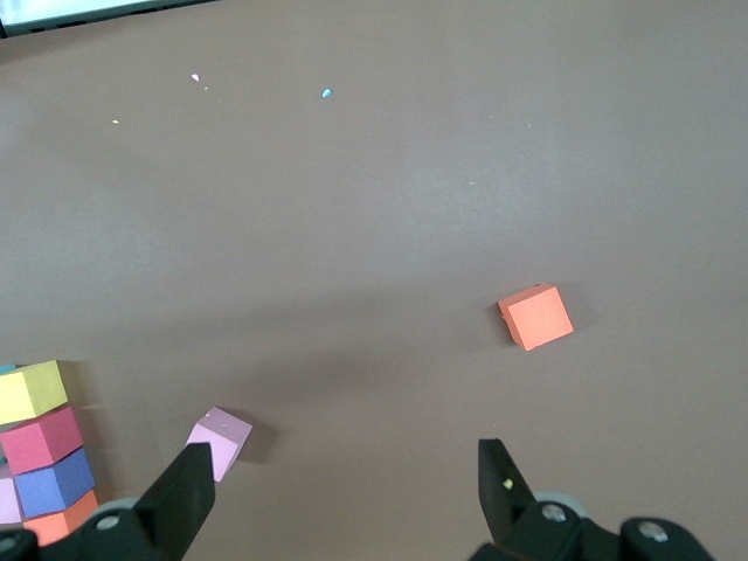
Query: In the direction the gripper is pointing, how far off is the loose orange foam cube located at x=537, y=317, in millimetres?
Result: Roughly 372 millimetres.
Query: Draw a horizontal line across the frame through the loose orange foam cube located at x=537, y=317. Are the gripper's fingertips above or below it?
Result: Below.
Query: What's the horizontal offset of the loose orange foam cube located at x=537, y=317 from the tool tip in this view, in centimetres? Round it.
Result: Right: 21 centimetres.
